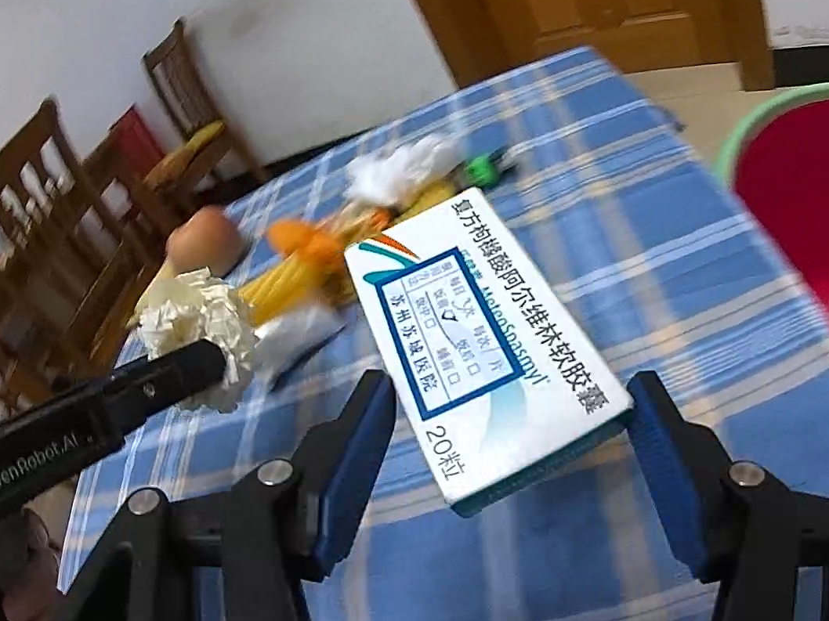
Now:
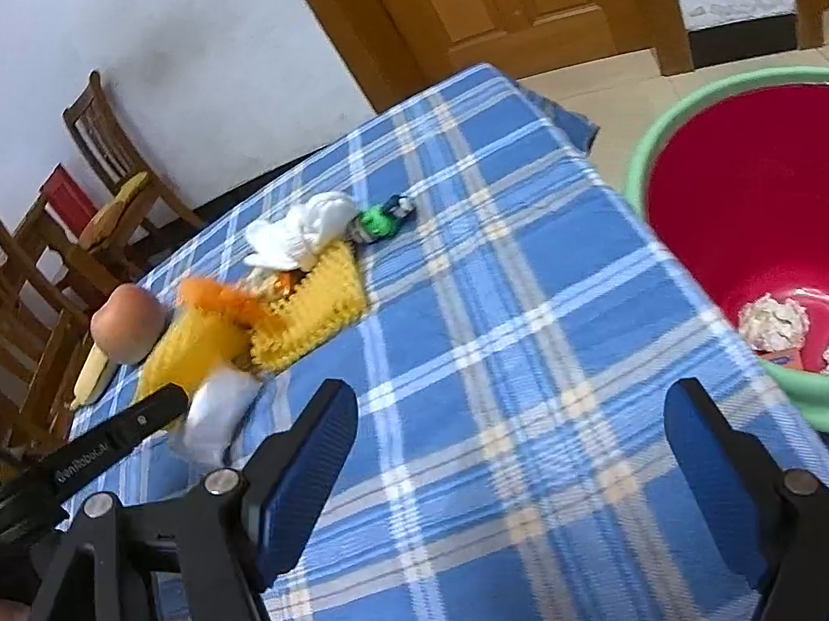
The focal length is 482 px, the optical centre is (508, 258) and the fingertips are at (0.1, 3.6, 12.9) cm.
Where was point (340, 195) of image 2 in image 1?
[448, 141]
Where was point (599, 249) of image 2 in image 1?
[692, 214]
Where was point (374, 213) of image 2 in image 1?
[478, 162]
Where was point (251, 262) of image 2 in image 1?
[350, 195]
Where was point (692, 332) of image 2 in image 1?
[773, 291]
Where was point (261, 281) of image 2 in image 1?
[355, 216]
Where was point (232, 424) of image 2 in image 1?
[298, 352]
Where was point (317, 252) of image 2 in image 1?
[418, 192]
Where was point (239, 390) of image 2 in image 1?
[313, 324]
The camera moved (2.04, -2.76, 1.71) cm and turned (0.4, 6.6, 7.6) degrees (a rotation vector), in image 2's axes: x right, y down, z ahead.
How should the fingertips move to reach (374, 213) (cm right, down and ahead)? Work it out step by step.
Same point in image 1: (478, 162)
Lens distortion: small
With the camera's turn undone = (478, 162) rotated by (-0.4, -6.6, -7.6) degrees = (409, 173)
Shift in y = 173 - 213 = -40 px
Pixels from centre = 173 - 258 = -85 px
Depth = (focal length × move down - pixels from centre × move ahead) / shift = (482 × (-2.76) - (-85) × 1.71) / (-40) = (-1330.32 - (-145.35)) / (-40) = -1184.97 / (-40) = 29.6 cm
Right of the camera ≈ -8.5 cm
Down from the camera ≈ -2.8 cm
From the fingertips = (right, down, depth) - fingertips = (-8.5, -2.8, 29.6) - (0.1, 3.6, 12.9) = (-8.6, -6.4, 16.7) cm
Between the fingers? no
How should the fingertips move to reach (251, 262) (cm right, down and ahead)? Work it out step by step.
Same point in image 1: (350, 195)
Lens distortion: too large to triangulate
Depth ≈ 28.7 cm
Right of the camera ≈ -17.0 cm
Down from the camera ≈ 0.3 cm
From the fingertips = (right, down, depth) - fingertips = (-17.0, 0.3, 28.7) - (0.1, 3.6, 12.9) = (-17.1, -3.3, 15.8) cm
Between the fingers? no
